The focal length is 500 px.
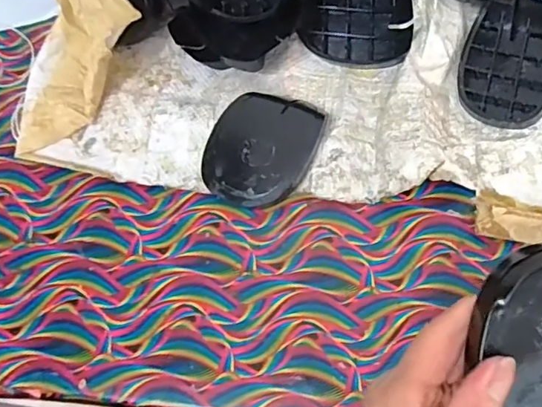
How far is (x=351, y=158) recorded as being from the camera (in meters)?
0.44

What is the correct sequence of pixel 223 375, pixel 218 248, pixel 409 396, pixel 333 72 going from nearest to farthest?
pixel 409 396, pixel 223 375, pixel 218 248, pixel 333 72

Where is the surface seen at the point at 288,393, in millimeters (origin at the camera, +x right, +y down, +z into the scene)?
(15, 145, 389)

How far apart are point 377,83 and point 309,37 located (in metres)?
0.08

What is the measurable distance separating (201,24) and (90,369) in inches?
12.86

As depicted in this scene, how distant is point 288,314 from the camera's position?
1.349 feet

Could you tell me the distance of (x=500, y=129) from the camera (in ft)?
1.40

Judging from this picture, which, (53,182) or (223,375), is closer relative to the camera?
(223,375)

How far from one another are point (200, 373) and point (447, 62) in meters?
0.35

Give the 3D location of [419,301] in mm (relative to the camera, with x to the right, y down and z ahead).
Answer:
(121, 80, 393)

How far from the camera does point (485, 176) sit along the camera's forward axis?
1.369 feet

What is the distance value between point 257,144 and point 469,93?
8.01 inches

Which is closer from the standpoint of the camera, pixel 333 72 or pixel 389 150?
pixel 389 150

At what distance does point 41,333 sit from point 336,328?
240mm

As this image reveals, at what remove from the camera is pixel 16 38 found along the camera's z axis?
0.58m

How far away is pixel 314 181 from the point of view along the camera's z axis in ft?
1.46

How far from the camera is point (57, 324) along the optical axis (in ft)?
1.46

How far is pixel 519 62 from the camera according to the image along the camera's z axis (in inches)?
17.09

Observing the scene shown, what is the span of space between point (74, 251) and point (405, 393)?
1.101ft

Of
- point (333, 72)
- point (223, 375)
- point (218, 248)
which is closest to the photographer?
point (223, 375)

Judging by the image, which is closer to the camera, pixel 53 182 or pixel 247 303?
pixel 247 303

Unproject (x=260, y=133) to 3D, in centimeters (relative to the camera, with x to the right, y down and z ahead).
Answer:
(-0.7, -6.2, 44.5)

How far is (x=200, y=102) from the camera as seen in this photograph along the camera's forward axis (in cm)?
49.6
